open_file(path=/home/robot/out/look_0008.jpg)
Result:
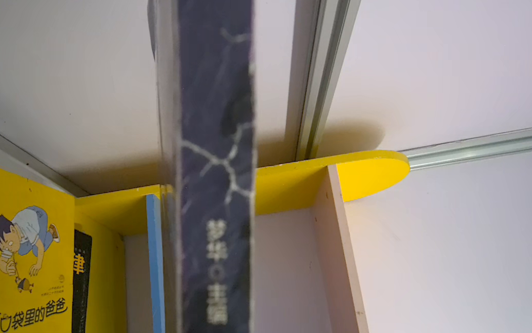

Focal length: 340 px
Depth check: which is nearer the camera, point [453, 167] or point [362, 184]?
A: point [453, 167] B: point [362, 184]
B

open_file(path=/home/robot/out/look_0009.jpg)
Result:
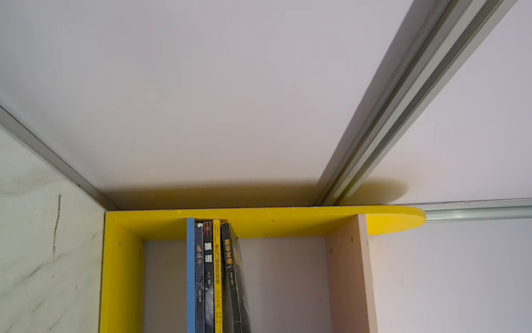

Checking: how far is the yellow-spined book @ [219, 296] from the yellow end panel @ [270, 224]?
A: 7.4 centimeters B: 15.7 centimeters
B

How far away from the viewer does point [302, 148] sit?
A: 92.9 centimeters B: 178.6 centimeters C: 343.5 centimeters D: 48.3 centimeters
D

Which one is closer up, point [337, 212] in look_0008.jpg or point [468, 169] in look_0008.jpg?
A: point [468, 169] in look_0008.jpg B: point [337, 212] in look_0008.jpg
B

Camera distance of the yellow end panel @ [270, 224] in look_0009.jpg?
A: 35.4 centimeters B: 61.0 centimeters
B

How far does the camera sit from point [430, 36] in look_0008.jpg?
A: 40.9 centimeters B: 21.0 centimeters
A

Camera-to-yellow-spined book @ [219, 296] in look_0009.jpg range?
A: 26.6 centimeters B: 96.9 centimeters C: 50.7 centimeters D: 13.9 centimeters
C

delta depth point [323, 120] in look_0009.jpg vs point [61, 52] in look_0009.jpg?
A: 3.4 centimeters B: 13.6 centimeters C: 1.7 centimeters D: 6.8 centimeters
B

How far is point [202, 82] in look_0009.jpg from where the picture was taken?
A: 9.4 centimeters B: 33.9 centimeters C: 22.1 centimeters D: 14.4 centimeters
B

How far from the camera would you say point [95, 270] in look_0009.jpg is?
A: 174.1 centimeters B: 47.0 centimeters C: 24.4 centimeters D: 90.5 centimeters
B

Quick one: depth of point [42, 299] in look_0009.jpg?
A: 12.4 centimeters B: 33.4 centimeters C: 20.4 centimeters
B

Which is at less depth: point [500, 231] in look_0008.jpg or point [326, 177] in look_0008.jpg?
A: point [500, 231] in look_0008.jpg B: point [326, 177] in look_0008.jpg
B

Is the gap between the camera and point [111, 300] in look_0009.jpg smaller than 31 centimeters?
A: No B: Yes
A

